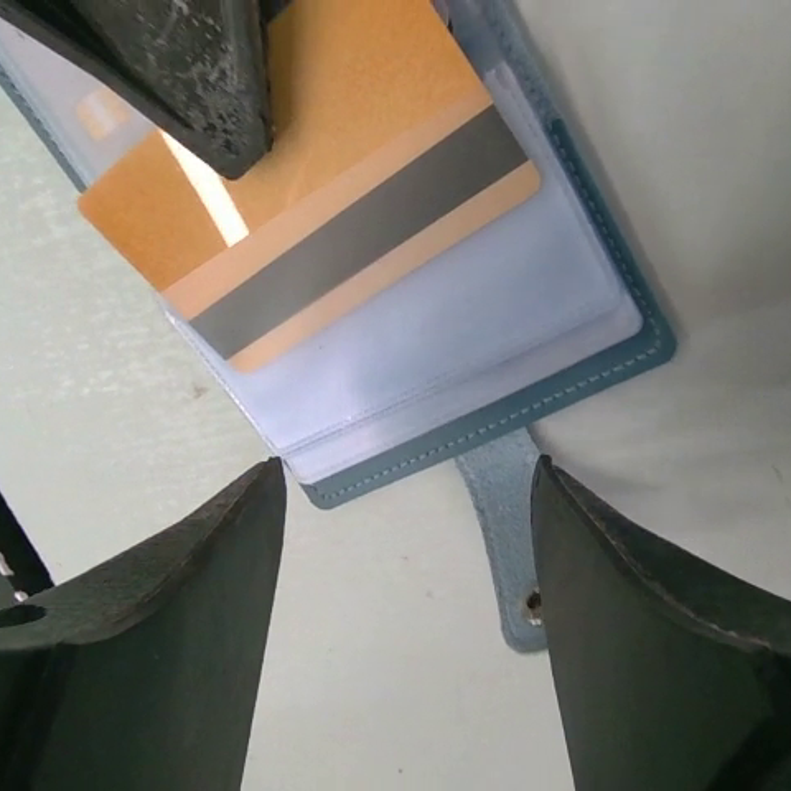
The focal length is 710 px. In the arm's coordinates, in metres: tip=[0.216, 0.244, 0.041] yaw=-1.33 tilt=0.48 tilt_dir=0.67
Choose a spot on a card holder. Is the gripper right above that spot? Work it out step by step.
Card holder: pixel (521, 322)
Where the gripper would land: (427, 422)
Gap right in the image ≈ 0.021 m
Gap up in the image ≈ 0.028 m
Image right, in the arm's axes = (cos(yaw), sin(yaw)) = (cos(-1.33), sin(-1.33)) = (0.238, -0.971)
Image up, in the arm's axes = (-sin(yaw), cos(yaw)) = (0.971, 0.238)
Move = gap right · image right + gap up · image up = 0.021 · (0.238, -0.971) + 0.028 · (0.971, 0.238) = (0.032, -0.014) m
Target = tip + move = (0.216, 0.244) + (0.032, -0.014) = (0.248, 0.230) m
Distance to move = √(0.032² + (-0.014)²) = 0.035 m
Lined up (within 0.02 m)? 0.035 ≥ 0.02, so no
